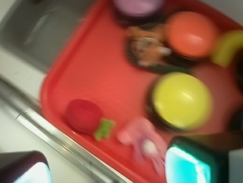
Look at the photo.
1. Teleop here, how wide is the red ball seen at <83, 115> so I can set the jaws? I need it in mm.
Approx. 50 millimeters
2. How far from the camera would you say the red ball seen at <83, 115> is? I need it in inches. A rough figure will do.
Approx. 8 inches
